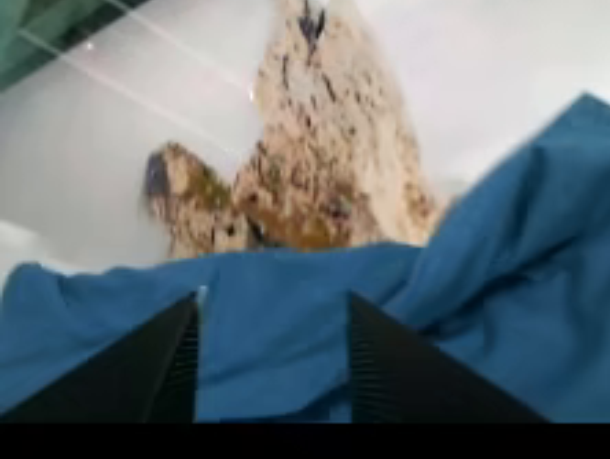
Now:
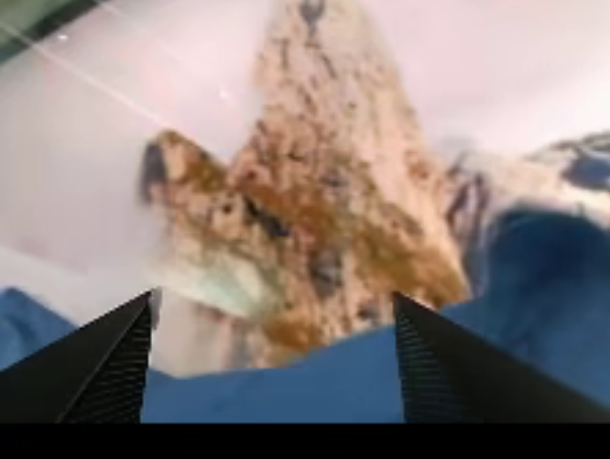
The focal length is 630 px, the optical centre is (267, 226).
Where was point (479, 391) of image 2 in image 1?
on the gripper
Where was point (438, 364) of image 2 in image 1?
on the gripper
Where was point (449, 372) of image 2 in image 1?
on the gripper
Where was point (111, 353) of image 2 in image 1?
on the gripper
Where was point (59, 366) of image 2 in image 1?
on the gripper
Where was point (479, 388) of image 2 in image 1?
on the gripper
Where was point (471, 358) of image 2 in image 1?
on the gripper
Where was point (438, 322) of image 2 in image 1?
on the gripper
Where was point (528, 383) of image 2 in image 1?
on the gripper
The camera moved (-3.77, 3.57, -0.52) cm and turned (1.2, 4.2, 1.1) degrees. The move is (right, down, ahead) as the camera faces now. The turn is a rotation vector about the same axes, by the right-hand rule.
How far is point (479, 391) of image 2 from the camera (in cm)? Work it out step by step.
Same point in image 1: it moves with the camera, so can't triangulate
Depth by eye ≈ 13.5 cm
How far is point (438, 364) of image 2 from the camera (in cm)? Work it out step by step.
Same point in image 1: it moves with the camera, so can't triangulate
Depth by eye ≈ 15.5 cm
